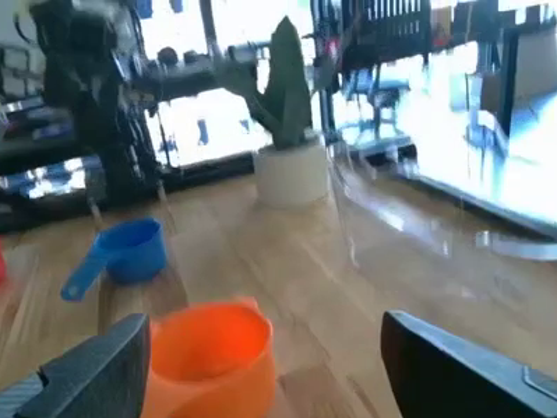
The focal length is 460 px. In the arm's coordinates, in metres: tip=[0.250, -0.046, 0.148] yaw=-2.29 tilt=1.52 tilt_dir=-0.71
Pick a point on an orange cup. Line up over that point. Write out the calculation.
Orange cup: pixel (212, 365)
Spot straight below the gripper: below the image
Gap right in the image ≈ -0.044 m
Gap up in the image ≈ 0.175 m
Image right, in the arm's axes = (cos(yaw), sin(yaw)) = (cos(-2.29), sin(-2.29)) = (-0.659, -0.752)
Image up, in the arm's axes = (-sin(yaw), cos(yaw)) = (0.752, -0.659)
Move = gap right · image right + gap up · image up = -0.044 · (-0.659, -0.752) + 0.175 · (0.752, -0.659) = (0.161, -0.082) m
Goal = tip + move = (0.250, -0.046) + (0.161, -0.082) = (0.411, -0.128) m
Distance to move = √(0.161² + (-0.082)²) = 0.181 m
Lined up to begin with (within 0.02 m)? 0.181 ≥ 0.02, so no
